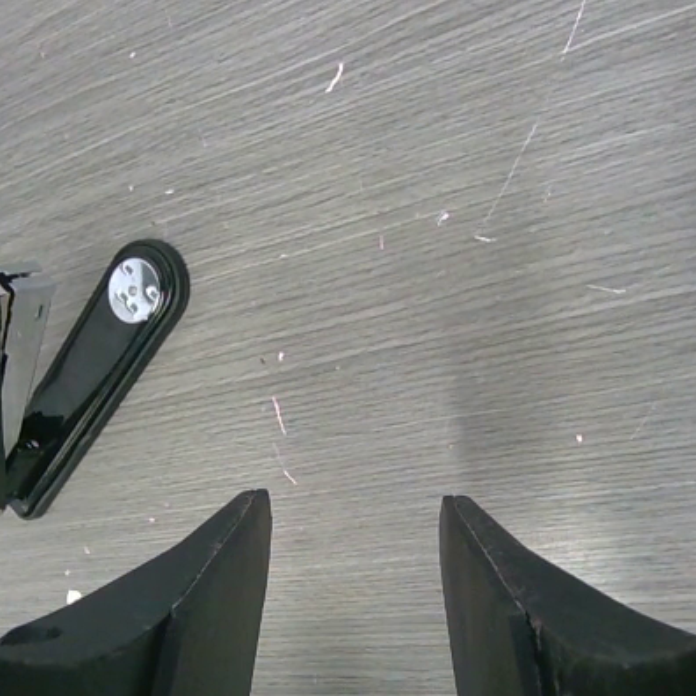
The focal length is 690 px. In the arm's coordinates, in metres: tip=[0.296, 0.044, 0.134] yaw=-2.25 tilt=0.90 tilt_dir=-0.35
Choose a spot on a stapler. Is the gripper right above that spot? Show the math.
Stapler: at (11, 440)
Where the gripper would land: (480, 461)
Error right in the picture: about -0.197 m
Error up in the picture: about 0.007 m
Picture right, in the arm's axes = (cos(yaw), sin(yaw)) = (cos(-2.25), sin(-2.25)) = (-0.628, -0.778)
Picture up, in the arm's axes = (-sin(yaw), cos(yaw)) = (0.778, -0.628)
Move = error right * picture right + error up * picture up = -0.197 * (-0.628, -0.778) + 0.007 * (0.778, -0.628) = (0.129, 0.149) m
New position = tip + move = (0.296, 0.044) + (0.129, 0.149) = (0.425, 0.193) m
Distance to move = sqrt(0.129^2 + 0.149^2) = 0.197 m
Lined up (within 0.02 m)? 0.197 >= 0.02, so no
